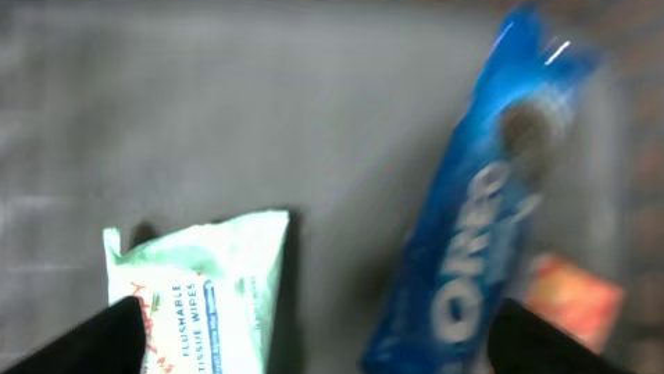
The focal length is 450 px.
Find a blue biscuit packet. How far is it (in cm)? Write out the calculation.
Position in the image: (464, 245)
Edge pixels: (430, 189), (526, 228)
Size in pixels = sqrt((526 - 430)**2 + (228 - 189)**2) = 104 px
Physical size ~ 5.0 cm
Distance = focal length * physical size / size in pixels = 450 * 5.0 / 104 = 21.6 cm
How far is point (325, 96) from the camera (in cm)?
22.9
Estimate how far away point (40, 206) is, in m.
0.20
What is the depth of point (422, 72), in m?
0.24
